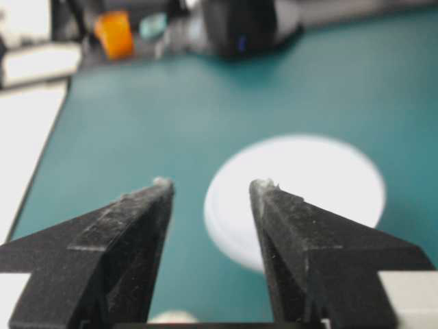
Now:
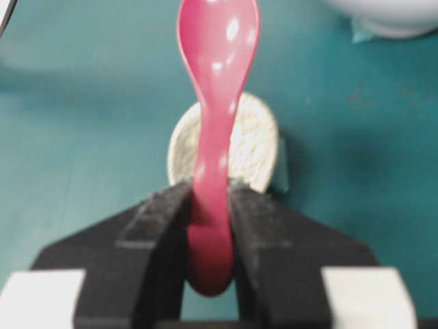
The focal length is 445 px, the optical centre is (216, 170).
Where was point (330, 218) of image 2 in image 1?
out of view
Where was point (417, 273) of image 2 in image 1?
out of view
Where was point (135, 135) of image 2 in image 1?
out of view
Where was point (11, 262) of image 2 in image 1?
out of view
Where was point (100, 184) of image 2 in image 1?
out of view
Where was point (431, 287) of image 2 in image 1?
out of view
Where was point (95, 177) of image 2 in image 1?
out of view
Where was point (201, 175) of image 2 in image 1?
out of view
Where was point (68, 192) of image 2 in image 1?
out of view
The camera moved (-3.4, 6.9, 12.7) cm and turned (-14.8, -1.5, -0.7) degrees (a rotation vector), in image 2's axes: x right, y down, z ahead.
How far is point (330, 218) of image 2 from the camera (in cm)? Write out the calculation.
Same point in image 1: out of view, so can't triangulate
Depth by eye ≈ 23.7 cm
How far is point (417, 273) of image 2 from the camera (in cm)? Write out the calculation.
Same point in image 1: out of view, so can't triangulate
Depth by eye ≈ 21.3 cm
